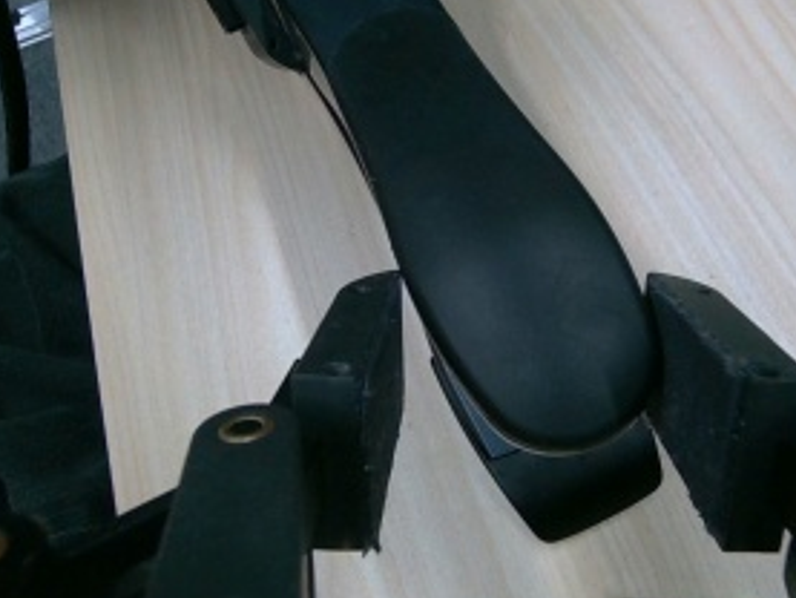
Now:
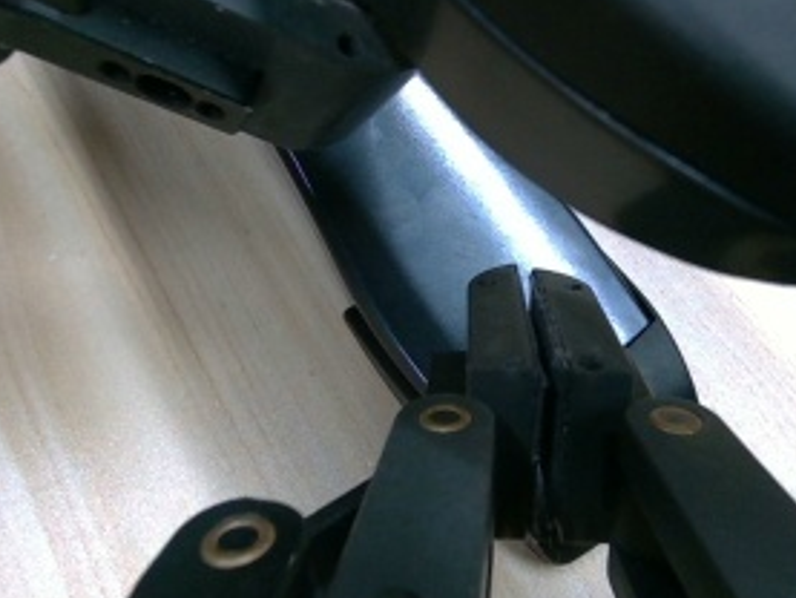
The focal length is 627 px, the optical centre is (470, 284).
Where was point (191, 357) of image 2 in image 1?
hidden
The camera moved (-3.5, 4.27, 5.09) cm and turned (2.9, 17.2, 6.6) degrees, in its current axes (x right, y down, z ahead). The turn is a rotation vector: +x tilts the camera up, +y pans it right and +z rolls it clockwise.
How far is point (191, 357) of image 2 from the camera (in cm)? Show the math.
In image 1: hidden, so can't triangulate
Depth ≈ 12.4 cm
